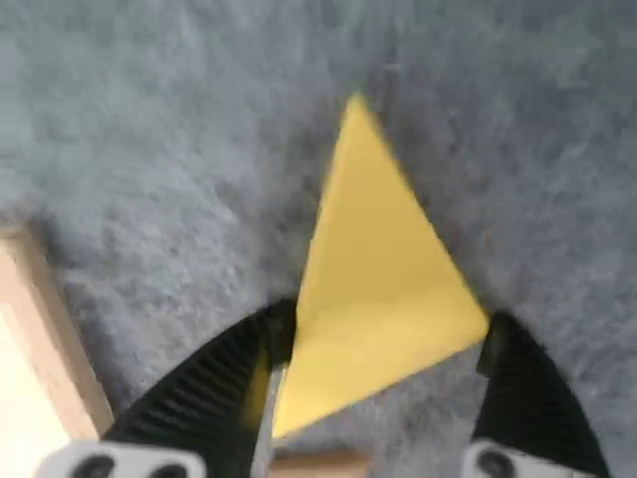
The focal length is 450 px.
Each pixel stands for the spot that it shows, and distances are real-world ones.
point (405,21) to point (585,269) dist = 7.1 centimeters
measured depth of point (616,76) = 8.9 centimeters
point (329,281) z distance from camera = 10.5 centimeters
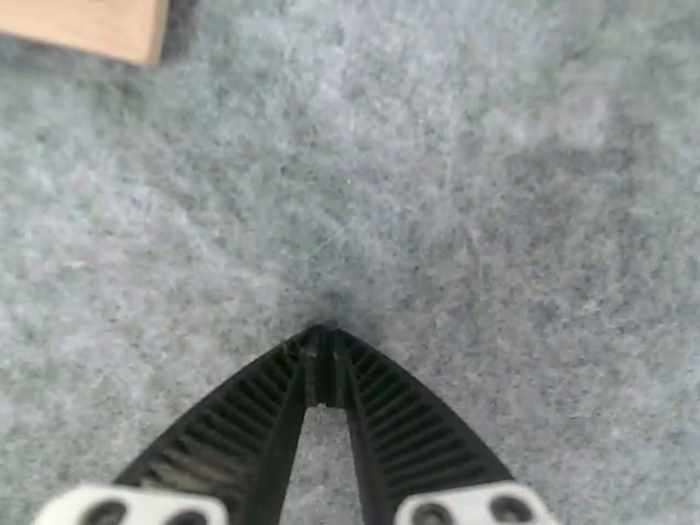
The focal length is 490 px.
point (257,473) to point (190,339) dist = 4.5 centimeters
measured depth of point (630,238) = 12.0 centimeters
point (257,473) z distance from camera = 8.1 centimeters
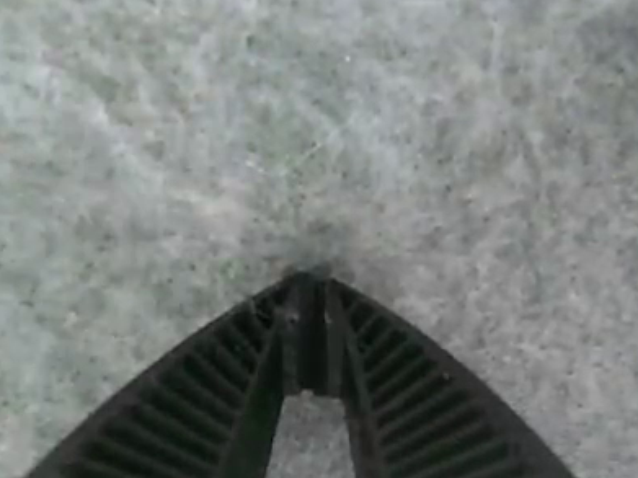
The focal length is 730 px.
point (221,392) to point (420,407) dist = 2.6 centimeters
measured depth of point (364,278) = 12.0 centimeters
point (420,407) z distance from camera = 9.5 centimeters
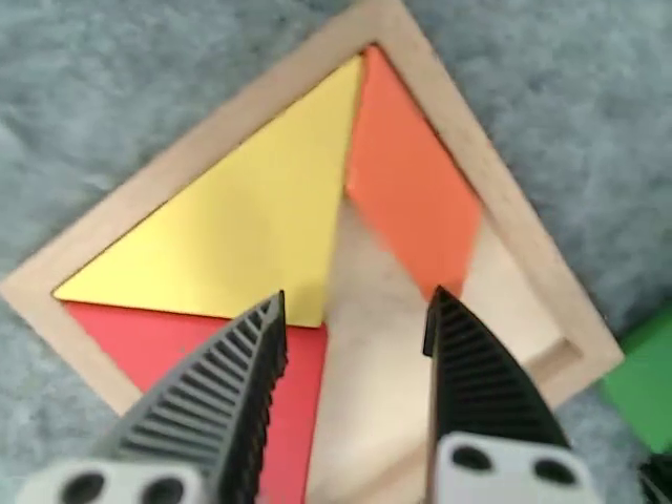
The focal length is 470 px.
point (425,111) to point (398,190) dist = 2.1 centimeters
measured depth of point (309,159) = 11.9 centimeters
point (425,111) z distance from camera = 12.0 centimeters
